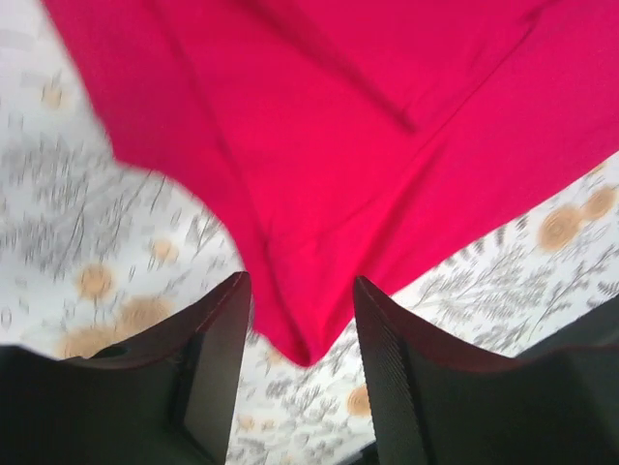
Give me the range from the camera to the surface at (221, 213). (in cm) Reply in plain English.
Roughly 23.1 centimeters.
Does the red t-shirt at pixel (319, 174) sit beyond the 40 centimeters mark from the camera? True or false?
False.
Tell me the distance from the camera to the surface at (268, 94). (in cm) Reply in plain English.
I'd estimate 20.8 centimeters.
